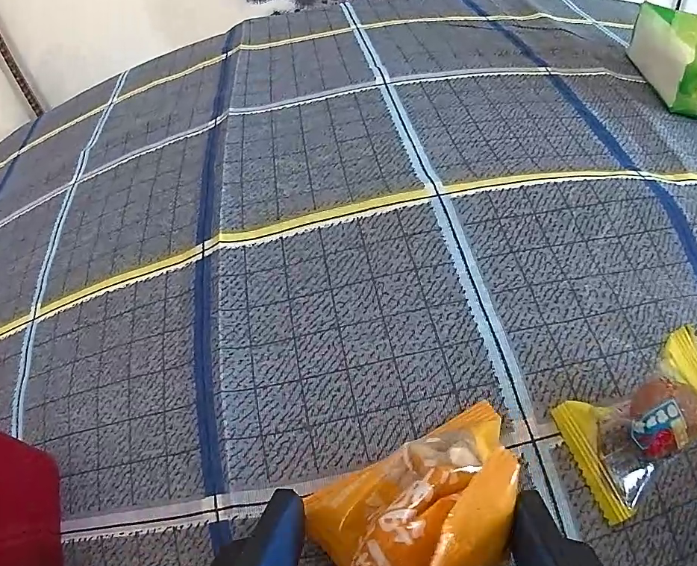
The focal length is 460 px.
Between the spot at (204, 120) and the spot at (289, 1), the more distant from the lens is the spot at (289, 1).
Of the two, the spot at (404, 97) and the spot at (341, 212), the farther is the spot at (404, 97).
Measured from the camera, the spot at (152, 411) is 6 in away.
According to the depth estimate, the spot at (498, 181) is 8 in from the camera.
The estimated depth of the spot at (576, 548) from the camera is 3 in.
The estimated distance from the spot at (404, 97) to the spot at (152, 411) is 8 in.
